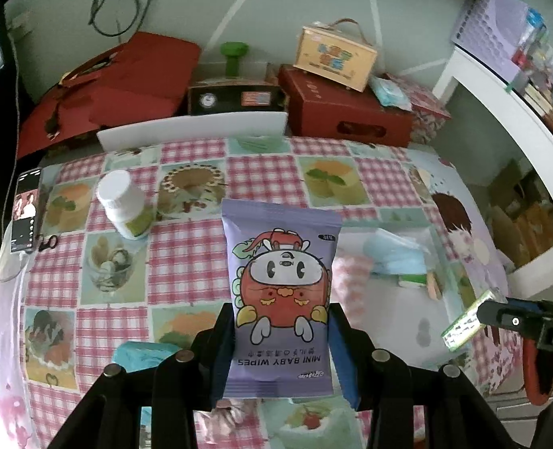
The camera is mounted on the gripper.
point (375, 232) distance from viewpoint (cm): 37
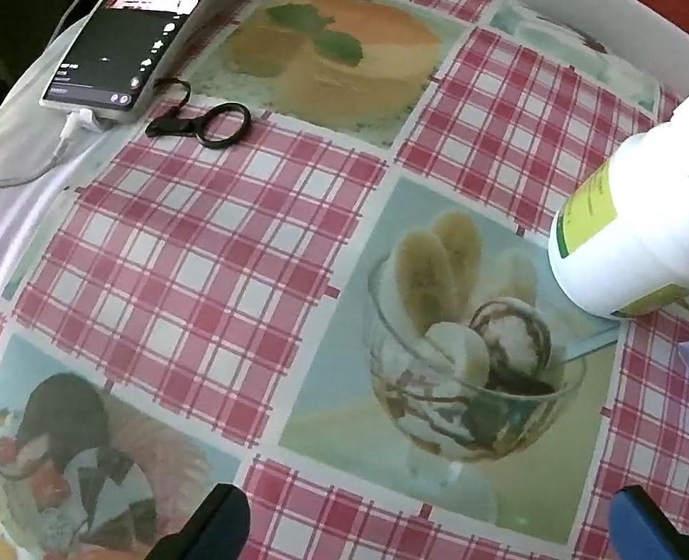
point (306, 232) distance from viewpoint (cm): 16
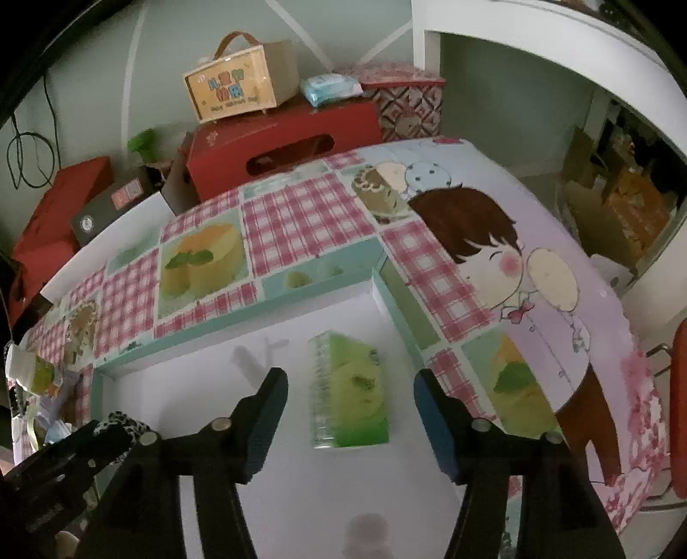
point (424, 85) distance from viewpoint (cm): 38
